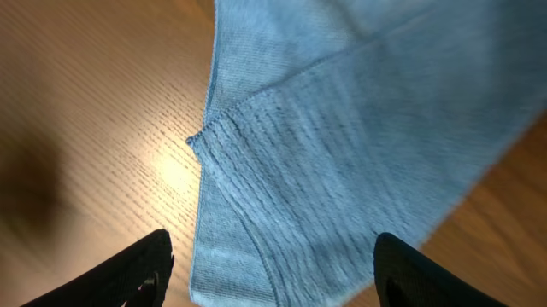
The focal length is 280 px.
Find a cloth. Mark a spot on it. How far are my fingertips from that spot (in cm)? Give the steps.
Where the fingertips would meet: pixel (270, 254), depth ≈ 9.5 cm
Cloth: pixel (377, 95), depth ≈ 17.6 cm
Forward = object depth − fingertip depth = 17.6 − 9.5 = 8.1 cm
Right of the fingertips ≈ 6.8 cm
Down from the fingertips ≈ -7.1 cm
Total distance = √(forward² + right² + down²) = √(8.1² + 6.8² + (-7.1)²) = 12.7 cm
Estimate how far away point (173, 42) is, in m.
0.185
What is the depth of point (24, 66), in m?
0.203
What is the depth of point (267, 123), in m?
0.187
